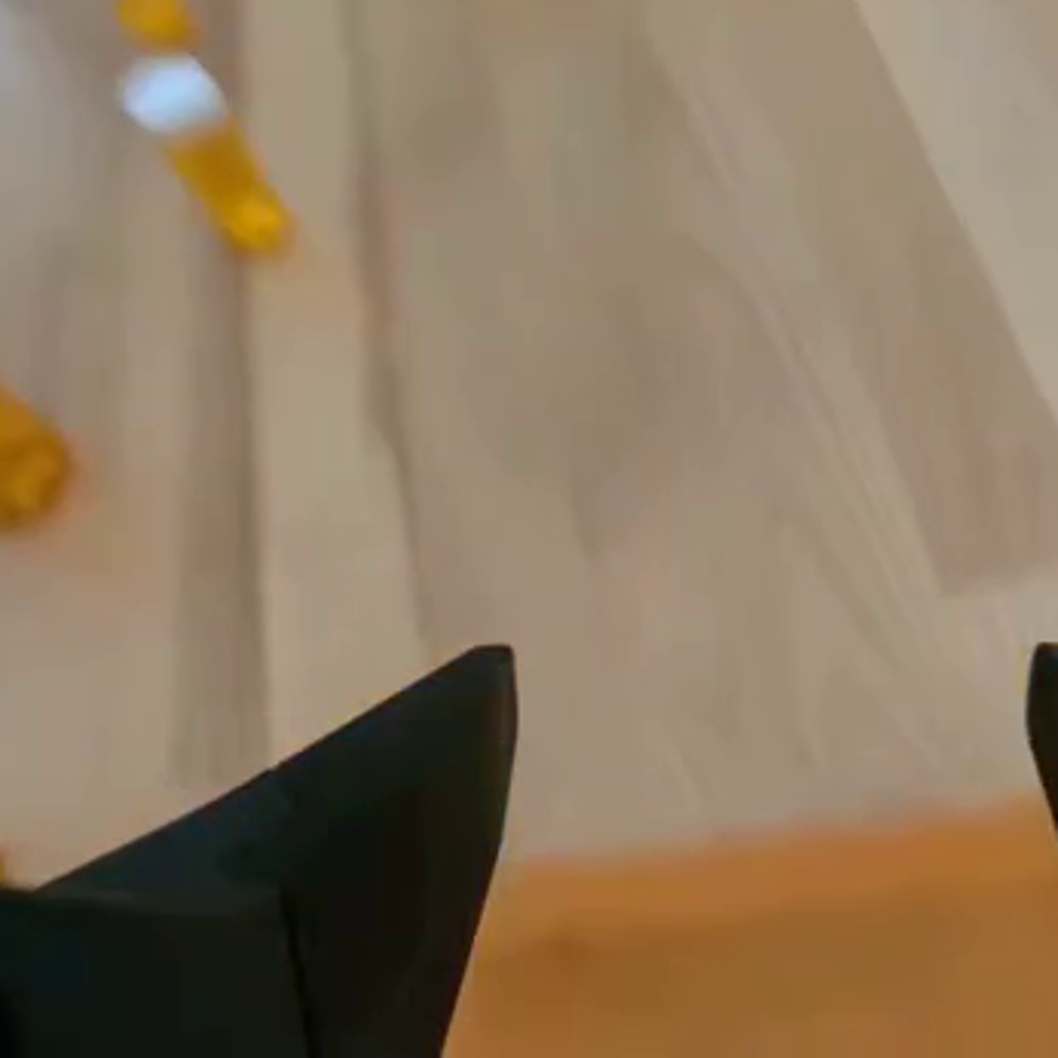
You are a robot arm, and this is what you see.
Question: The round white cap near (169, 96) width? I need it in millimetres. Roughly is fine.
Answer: ~28 mm.

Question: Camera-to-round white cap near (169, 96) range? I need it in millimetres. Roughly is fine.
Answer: ~294 mm.

